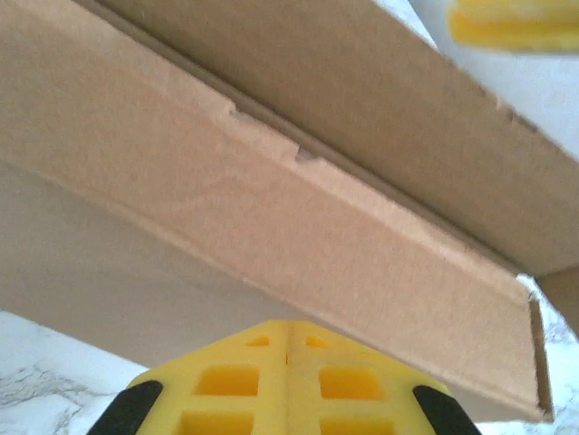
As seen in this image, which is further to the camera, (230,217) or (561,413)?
(561,413)

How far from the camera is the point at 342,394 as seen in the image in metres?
0.073

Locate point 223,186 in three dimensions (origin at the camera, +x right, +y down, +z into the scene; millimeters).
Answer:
(-16, -7, 93)

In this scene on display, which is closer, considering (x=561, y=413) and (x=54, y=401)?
(x=54, y=401)

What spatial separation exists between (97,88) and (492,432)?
386 mm

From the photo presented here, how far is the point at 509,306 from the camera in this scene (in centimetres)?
14.2

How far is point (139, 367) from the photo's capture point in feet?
0.729

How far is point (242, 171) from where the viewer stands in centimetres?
9.6

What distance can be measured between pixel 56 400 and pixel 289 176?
182 mm

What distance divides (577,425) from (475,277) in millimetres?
384

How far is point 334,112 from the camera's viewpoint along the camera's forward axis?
115 millimetres

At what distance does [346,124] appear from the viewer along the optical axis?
11.8cm

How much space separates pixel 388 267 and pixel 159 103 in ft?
0.259

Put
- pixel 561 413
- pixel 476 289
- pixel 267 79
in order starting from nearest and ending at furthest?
pixel 267 79, pixel 476 289, pixel 561 413

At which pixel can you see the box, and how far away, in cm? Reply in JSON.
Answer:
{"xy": [265, 192], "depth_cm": 9.8}

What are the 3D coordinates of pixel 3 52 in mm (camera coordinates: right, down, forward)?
(-59, -34, 80)

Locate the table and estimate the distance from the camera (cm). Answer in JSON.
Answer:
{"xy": [14, 392], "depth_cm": 18.9}

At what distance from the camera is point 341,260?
4.14 inches

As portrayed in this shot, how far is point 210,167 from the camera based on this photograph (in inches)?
3.64
